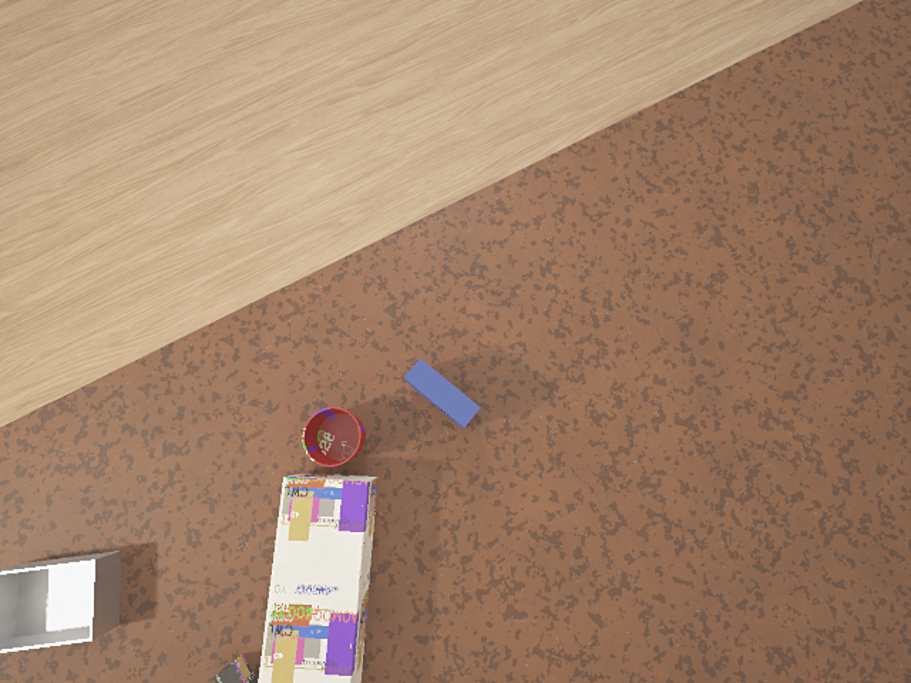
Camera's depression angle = 78 degrees
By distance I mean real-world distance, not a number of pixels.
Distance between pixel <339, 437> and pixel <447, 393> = 12.4 centimeters
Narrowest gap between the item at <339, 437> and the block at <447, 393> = 5.7 centimeters
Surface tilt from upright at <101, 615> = 0 degrees
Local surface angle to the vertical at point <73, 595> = 90 degrees
